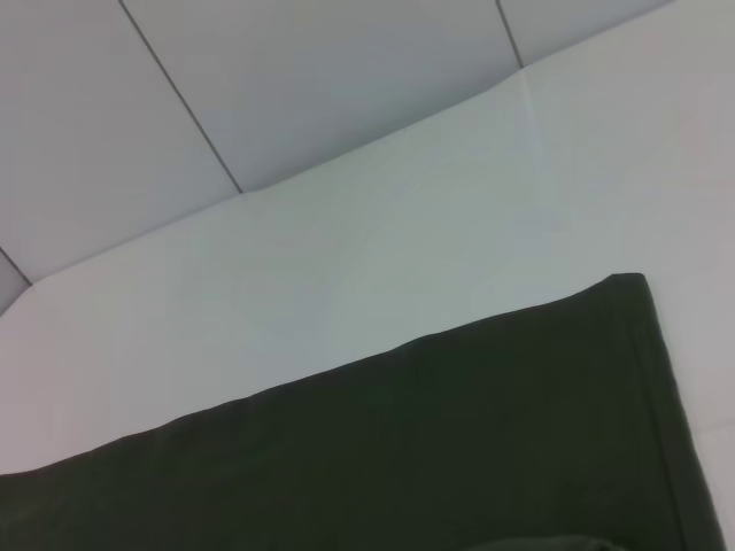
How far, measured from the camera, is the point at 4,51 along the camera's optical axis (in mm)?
846

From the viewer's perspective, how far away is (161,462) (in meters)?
0.480

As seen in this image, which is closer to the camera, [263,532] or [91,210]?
[263,532]

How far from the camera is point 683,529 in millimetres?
261

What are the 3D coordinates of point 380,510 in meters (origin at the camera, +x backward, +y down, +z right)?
(-0.344, 0.115, 0.003)

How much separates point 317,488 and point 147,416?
0.225 metres

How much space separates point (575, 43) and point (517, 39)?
6.5 cm

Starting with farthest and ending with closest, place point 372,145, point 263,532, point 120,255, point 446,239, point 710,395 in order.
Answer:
1. point 120,255
2. point 372,145
3. point 446,239
4. point 263,532
5. point 710,395

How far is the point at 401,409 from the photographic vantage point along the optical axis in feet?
1.315

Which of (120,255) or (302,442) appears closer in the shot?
(302,442)

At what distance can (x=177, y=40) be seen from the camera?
31.91 inches

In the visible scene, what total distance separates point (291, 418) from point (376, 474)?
9.8 cm

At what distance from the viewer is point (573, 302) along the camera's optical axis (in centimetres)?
40.5

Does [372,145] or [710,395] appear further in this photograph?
[372,145]

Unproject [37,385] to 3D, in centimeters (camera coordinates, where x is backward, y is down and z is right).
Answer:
(-72.4, 11.1, -34.7)

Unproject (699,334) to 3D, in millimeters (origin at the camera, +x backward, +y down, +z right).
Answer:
(-340, 28, 158)

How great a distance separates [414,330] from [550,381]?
0.125 meters

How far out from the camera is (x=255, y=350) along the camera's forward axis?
1.810ft

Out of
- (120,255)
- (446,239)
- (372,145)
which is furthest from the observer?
(120,255)

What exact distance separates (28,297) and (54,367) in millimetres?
342

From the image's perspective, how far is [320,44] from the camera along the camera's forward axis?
0.798 meters

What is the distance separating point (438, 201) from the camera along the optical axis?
2.024 feet

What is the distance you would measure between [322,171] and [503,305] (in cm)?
46.8
